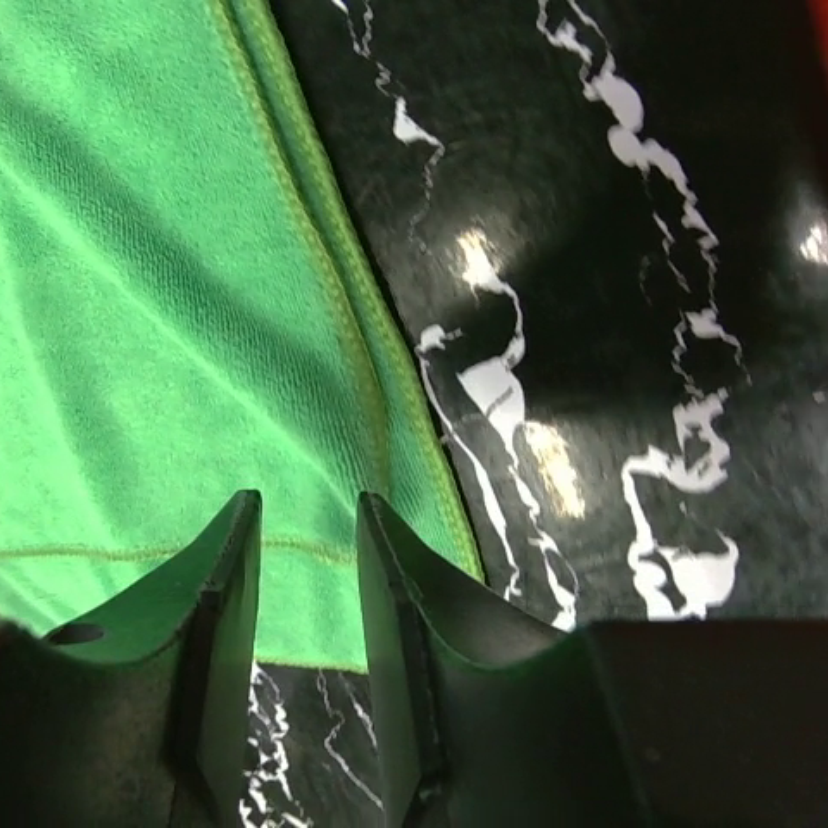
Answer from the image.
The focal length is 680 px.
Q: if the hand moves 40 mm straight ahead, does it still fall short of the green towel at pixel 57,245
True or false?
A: true
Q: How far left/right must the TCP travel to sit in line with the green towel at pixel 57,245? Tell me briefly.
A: Around 75 mm left.
